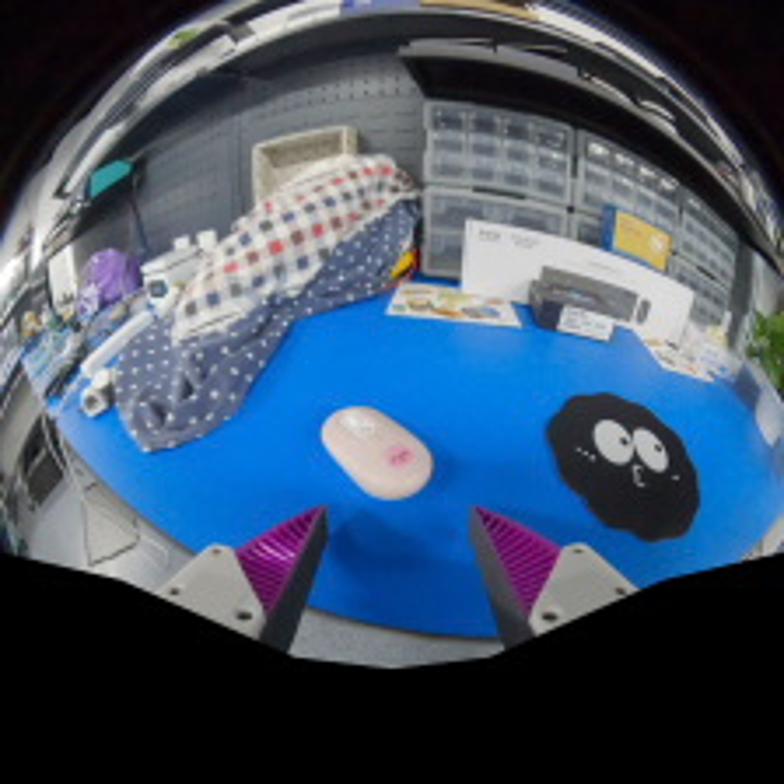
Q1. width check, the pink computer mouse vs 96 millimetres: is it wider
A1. no

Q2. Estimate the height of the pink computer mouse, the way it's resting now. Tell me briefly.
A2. It's 32 millimetres tall.

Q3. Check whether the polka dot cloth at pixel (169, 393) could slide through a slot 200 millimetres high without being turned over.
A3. yes

